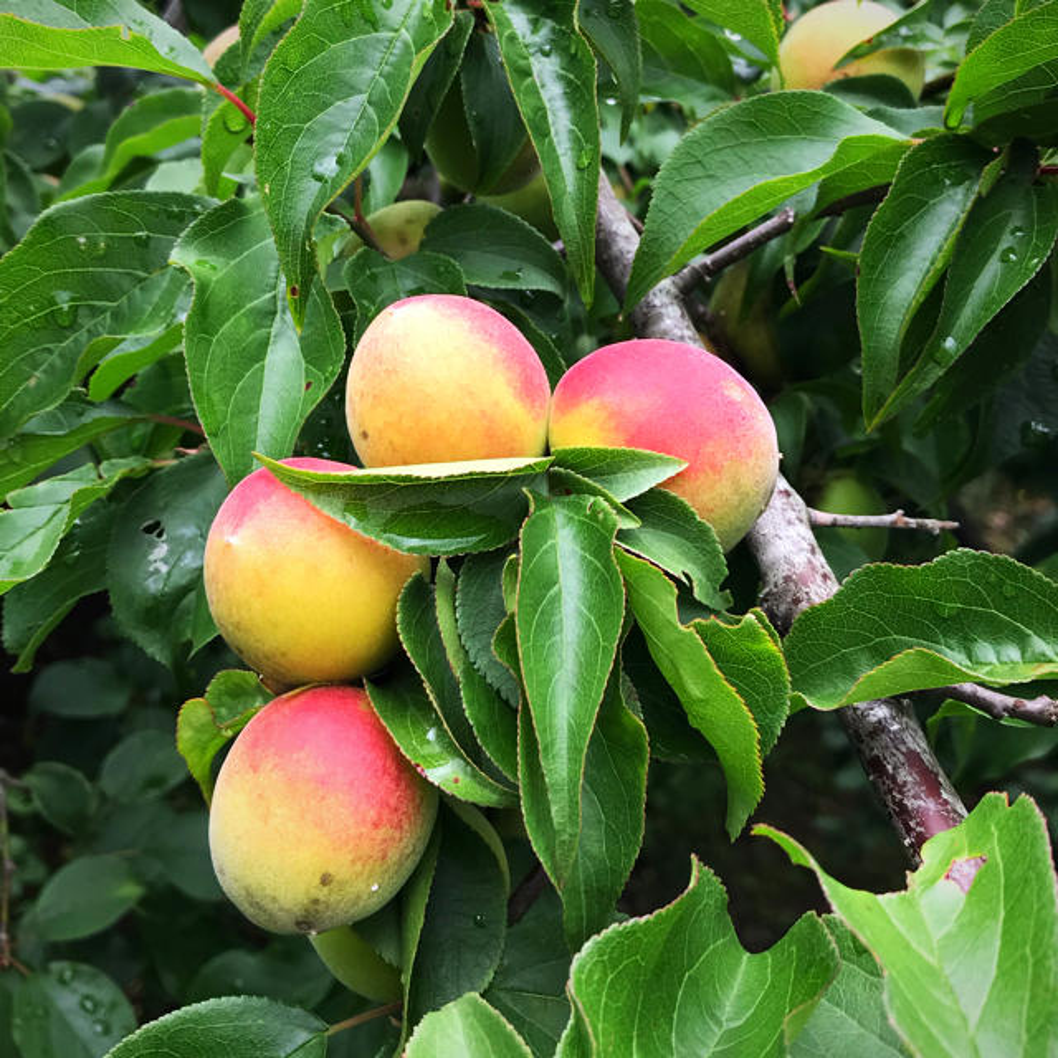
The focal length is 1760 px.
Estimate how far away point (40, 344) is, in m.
0.39
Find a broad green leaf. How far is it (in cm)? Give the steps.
Location: (566, 648)
Endpoints: (559, 883), (572, 496)
Span in pixels = sqrt((572 - 559)^2 + (883 - 496)^2) = 387 px
Actual span: about 6.8 cm
Depth = focal length * actual span / span in pixels = 1760 * 6.8 / 387 = 30.9 cm
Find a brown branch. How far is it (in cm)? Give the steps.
Location: (799, 581)
Endpoints: (600, 179), (933, 834)
Span in pixels = sqrt((933 - 600)^2 + (834 - 179)^2) = 735 px
Actual span: about 15.1 cm
Depth = focal length * actual span / span in pixels = 1760 * 15.1 / 735 = 36.2 cm
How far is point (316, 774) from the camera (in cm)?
32.7
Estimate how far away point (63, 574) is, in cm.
46.1
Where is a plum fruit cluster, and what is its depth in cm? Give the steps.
Location: (344, 582)
Endpoints: (215, 865), (617, 344)
Span in pixels = sqrt((617 - 215)^2 + (865 - 344)^2) = 658 px
Actual span: about 12.7 cm
Depth = focal length * actual span / span in pixels = 1760 * 12.7 / 658 = 34.0 cm
